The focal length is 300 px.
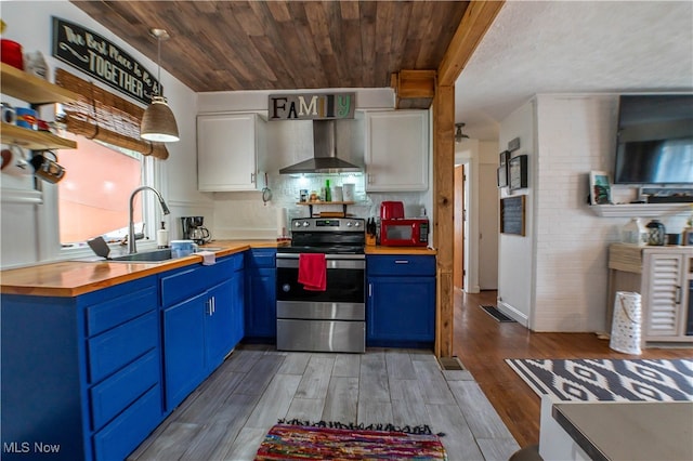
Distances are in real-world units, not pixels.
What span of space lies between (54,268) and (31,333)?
1.45 ft

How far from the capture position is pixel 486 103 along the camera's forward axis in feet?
10.7

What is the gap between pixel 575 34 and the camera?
2.04 m

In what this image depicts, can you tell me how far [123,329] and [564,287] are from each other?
373cm

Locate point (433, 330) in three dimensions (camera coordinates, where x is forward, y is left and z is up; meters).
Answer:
(2.65, -0.77, -0.88)

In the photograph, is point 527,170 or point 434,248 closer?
point 434,248

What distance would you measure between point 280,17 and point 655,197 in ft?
12.3

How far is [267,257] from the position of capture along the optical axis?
277 centimetres

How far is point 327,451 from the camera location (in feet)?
4.98

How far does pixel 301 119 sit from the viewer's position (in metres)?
3.05

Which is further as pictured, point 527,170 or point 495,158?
point 495,158

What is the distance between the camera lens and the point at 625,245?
2887 millimetres

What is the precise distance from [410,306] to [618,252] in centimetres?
215

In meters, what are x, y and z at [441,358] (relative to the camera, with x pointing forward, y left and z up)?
(2.49, -0.78, -1.06)

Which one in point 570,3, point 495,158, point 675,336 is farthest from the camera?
point 495,158

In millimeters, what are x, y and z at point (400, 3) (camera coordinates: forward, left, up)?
(1784, -317, 1344)

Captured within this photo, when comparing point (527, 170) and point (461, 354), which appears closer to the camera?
point (461, 354)

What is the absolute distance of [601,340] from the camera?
9.57 ft

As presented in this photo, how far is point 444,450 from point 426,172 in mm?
2233

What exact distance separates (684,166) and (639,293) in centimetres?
134

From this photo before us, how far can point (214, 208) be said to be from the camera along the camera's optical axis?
134 inches

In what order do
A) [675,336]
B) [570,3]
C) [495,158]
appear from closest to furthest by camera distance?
[570,3] → [675,336] → [495,158]

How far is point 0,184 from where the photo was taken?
144cm
